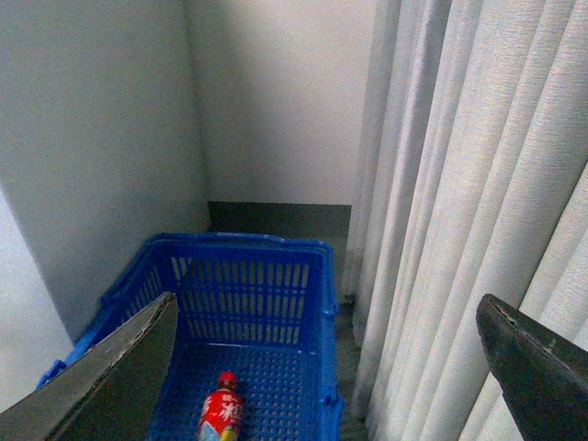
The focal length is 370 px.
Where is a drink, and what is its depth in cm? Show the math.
Location: (221, 412)
Opposite edges: (203, 404), (242, 408)
Apparent size = √((242 - 203)² + (408 - 404)²) = 39 px
True size ≈ 6.4 cm
Depth = focal length · true size / apparent size = 370 · 6.4 / 39 = 60.7 cm
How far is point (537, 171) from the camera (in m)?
0.239
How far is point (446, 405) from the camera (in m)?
0.364
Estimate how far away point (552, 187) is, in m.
0.237
